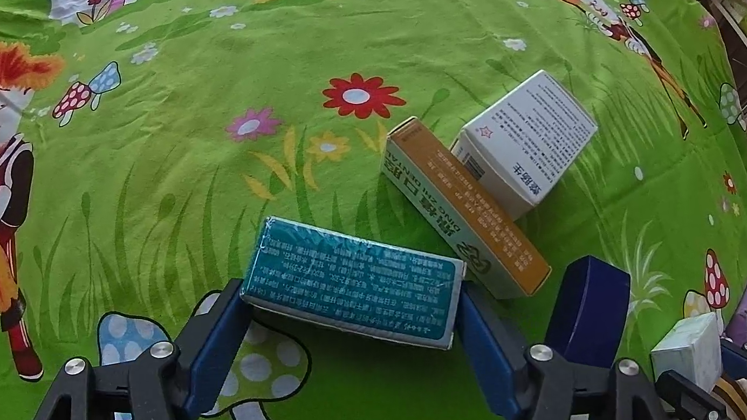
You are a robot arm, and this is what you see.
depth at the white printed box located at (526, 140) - 11.3 cm
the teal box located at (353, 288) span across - 3.0 cm
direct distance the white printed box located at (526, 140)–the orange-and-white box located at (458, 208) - 3.9 cm
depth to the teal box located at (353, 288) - 10.1 cm
